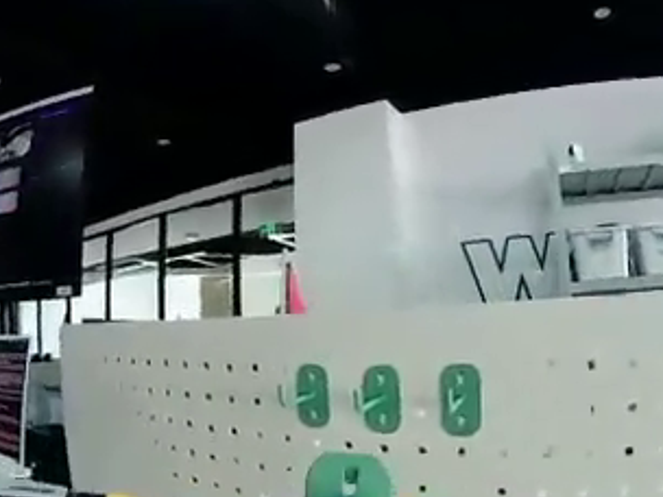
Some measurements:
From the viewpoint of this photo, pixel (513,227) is 2.654 m away.
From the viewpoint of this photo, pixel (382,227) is 2.810 m away.
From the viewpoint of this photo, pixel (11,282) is 0.616 m away.
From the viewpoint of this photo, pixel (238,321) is 0.346 m away.
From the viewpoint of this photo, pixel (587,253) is 1.902 m away.
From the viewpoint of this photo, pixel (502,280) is 2.652 m away.
